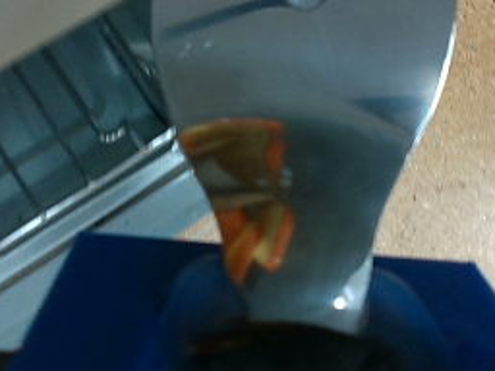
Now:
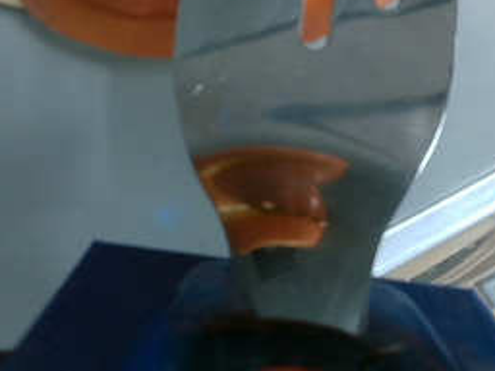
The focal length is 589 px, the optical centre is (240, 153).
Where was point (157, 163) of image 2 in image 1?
out of view
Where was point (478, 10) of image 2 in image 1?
out of view
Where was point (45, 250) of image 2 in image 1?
out of view
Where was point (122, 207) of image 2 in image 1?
out of view
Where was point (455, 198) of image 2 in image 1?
out of view
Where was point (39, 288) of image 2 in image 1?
out of view
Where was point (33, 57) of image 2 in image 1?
out of view
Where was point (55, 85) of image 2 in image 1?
out of view
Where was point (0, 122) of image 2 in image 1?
out of view
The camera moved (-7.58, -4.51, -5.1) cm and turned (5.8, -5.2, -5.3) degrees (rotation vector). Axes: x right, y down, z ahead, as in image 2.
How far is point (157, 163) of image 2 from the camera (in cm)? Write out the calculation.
Same point in image 1: out of view, so can't triangulate
Estimated depth ~ 14.2 cm
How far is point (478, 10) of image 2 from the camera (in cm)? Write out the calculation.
Same point in image 1: out of view, so can't triangulate
Estimated depth ~ 16.2 cm
